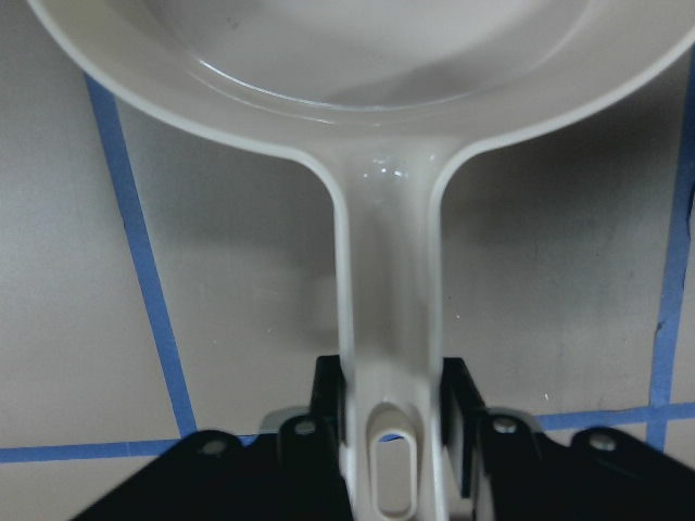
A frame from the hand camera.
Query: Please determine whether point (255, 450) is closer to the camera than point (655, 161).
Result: Yes
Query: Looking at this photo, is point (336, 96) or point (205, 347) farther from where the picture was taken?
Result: point (205, 347)
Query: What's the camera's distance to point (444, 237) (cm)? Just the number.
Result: 22.3
